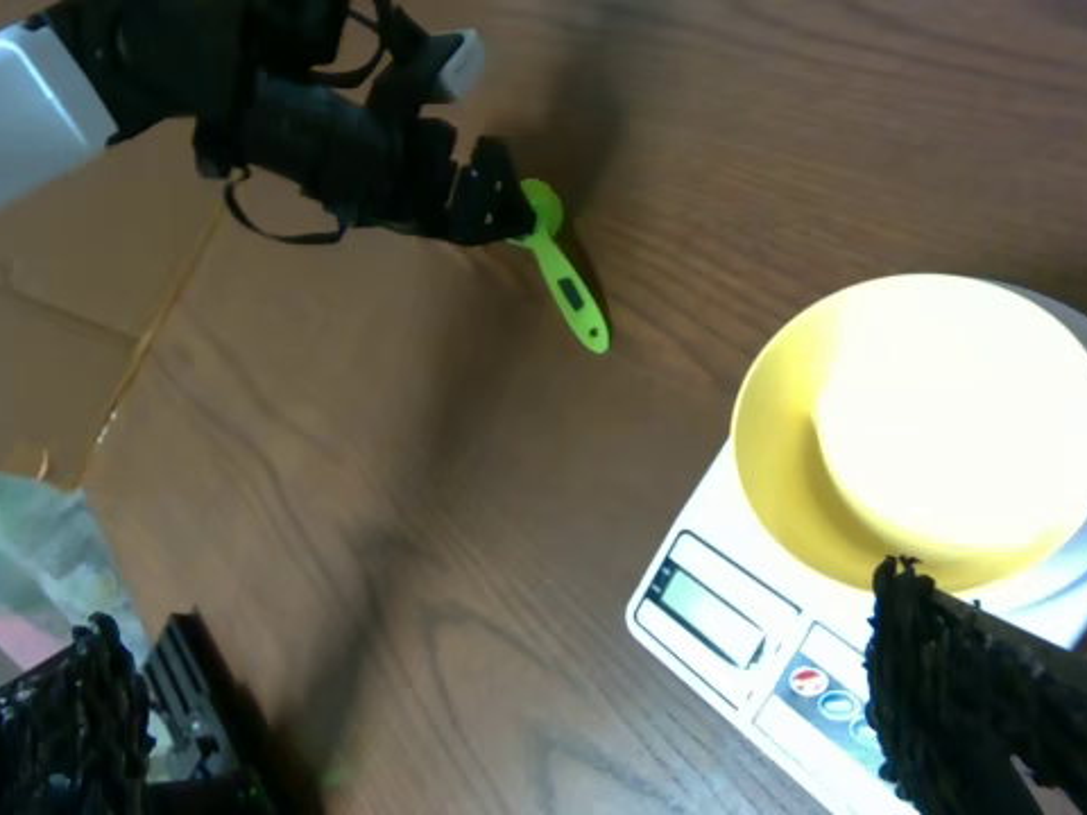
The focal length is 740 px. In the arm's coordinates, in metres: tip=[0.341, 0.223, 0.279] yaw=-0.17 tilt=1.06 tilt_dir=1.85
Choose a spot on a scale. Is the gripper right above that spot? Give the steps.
Scale: pixel (748, 621)
Spot straight below the gripper: (910, 745)
Gap right in the image ≈ -0.050 m
Gap up in the image ≈ 0.051 m
Image right, in the arm's axes = (cos(yaw), sin(yaw)) = (cos(-0.17), sin(-0.17)) = (0.986, -0.169)
Image up, in the arm's axes = (-sin(yaw), cos(yaw)) = (0.169, 0.986)
Move = gap right × image right + gap up × image up = -0.050 × (0.986, -0.169) + 0.051 × (0.169, 0.986) = (-0.041, 0.059) m
New position = tip + move = (0.341, 0.223) + (-0.041, 0.059) = (0.300, 0.282) m
Length of the move = √((-0.041)² + 0.059²) = 0.072 m
Lined up (within 0.02 m)? 0.072 ≥ 0.02, so no
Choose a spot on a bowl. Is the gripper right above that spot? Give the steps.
Bowl: pixel (925, 415)
Spot straight below the gripper: (910, 745)
Gap right in the image ≈ 0.042 m
Gap up in the image ≈ 0.116 m
Image right, in the arm's axes = (cos(yaw), sin(yaw)) = (cos(-0.17), sin(-0.17)) = (0.986, -0.169)
Image up, in the arm's axes = (-sin(yaw), cos(yaw)) = (0.169, 0.986)
Move = gap right × image right + gap up × image up = 0.042 × (0.986, -0.169) + 0.116 × (0.169, 0.986) = (0.061, 0.107) m
New position = tip + move = (0.341, 0.223) + (0.061, 0.107) = (0.402, 0.330) m
Length of the move = √(0.061² + 0.107²) = 0.123 m
Lined up (within 0.02 m)? 0.123 ≥ 0.02, so no
